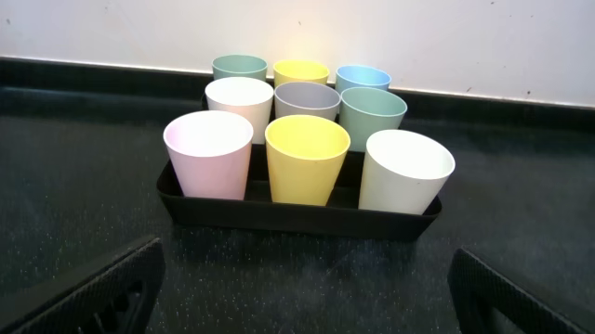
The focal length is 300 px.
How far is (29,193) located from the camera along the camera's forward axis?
308 mm

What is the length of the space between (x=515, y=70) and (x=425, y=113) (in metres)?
0.15

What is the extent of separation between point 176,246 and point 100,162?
0.17m

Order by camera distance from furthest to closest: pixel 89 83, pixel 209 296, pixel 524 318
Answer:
1. pixel 89 83
2. pixel 209 296
3. pixel 524 318

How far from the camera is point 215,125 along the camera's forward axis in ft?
0.97

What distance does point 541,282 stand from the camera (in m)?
0.27

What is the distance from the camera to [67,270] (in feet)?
0.79

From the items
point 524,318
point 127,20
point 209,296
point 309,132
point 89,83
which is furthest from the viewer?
point 89,83

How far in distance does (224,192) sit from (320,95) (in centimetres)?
17.3

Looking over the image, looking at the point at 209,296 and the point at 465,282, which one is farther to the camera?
the point at 209,296

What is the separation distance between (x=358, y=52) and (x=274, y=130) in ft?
0.85

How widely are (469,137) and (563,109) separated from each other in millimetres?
178

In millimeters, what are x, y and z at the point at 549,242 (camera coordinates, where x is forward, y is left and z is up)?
(313, -272, -79)

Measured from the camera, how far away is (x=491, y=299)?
77 millimetres

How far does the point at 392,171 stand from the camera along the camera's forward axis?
0.24m

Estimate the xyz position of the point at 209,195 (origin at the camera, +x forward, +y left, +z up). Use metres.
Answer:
(0.271, 0.073, -0.025)

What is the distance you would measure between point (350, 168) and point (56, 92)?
0.49m

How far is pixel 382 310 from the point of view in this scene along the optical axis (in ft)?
0.78

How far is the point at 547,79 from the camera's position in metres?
0.48

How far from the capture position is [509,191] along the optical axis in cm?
38.2

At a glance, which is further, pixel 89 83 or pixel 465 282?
pixel 89 83

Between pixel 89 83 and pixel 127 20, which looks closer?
pixel 127 20

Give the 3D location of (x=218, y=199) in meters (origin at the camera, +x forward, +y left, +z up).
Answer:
(0.261, 0.063, -0.028)
